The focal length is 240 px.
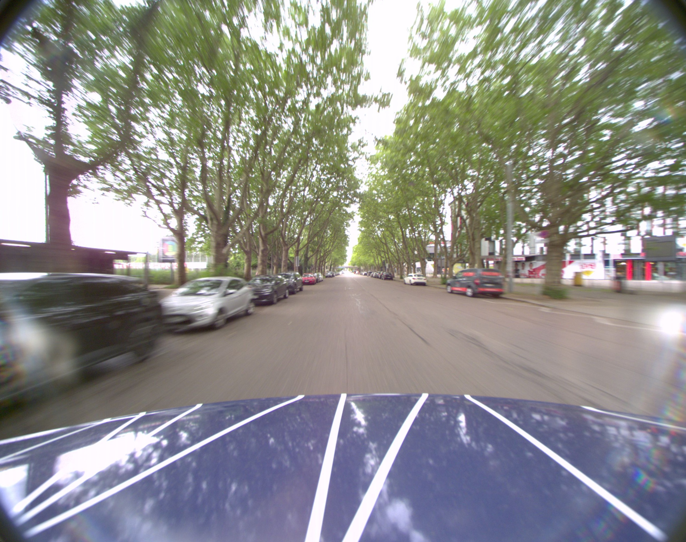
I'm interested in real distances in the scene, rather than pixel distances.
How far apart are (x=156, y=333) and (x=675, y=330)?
13.7m

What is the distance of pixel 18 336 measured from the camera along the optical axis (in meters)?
2.77

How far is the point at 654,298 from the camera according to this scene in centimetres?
1291

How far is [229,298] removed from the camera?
744cm

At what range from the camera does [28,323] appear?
3228 millimetres

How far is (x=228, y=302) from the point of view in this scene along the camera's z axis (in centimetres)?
761

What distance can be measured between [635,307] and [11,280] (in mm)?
35671

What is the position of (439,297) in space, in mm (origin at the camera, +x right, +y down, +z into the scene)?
(5998, 1488, 15138)

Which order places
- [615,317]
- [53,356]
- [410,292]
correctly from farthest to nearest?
[410,292] > [615,317] > [53,356]

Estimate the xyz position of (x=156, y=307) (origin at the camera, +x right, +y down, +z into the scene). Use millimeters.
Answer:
(-3823, 684, 4891)

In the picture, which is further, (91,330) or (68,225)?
(68,225)

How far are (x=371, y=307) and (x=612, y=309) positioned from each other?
10.4 m

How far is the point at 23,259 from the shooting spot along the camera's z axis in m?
16.7

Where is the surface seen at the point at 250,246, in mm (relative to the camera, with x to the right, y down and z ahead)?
(-13595, -3952, 34811)

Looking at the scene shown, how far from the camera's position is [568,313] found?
10027 millimetres

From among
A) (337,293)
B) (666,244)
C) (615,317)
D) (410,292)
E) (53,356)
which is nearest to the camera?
(53,356)

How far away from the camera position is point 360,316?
29.1ft

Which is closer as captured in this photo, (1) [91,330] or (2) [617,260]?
(1) [91,330]

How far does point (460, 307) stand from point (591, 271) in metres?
46.2

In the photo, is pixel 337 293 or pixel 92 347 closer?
pixel 92 347

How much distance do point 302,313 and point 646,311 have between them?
14.1 meters

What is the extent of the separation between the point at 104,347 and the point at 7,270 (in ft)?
73.8

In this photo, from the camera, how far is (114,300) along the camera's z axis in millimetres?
4095
